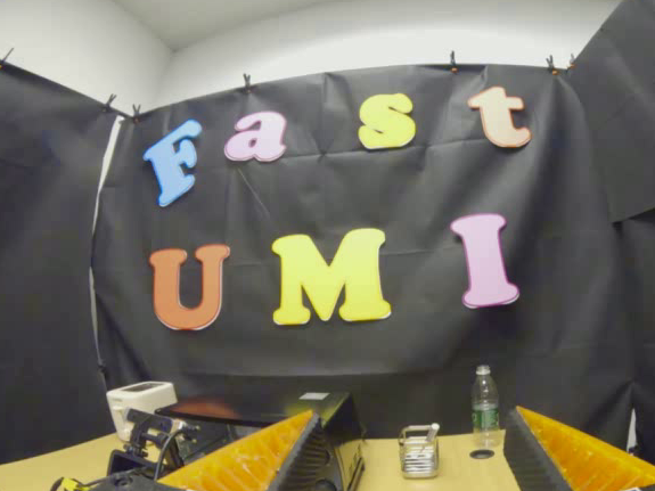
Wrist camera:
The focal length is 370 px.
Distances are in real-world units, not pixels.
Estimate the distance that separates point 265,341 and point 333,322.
21.9 cm
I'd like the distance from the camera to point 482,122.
109.9 cm
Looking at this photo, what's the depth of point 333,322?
105.9 cm
